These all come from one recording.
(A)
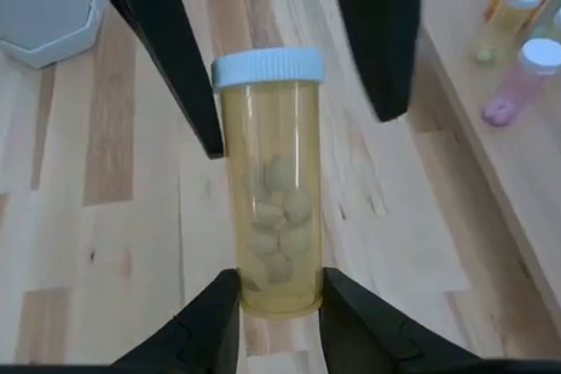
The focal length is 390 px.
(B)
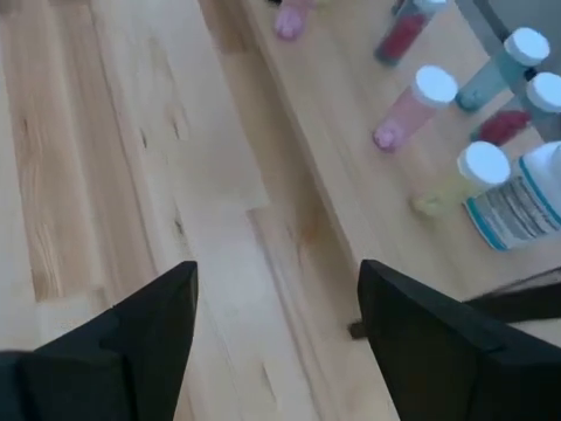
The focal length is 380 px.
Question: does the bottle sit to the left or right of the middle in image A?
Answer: right

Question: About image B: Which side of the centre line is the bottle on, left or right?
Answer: right

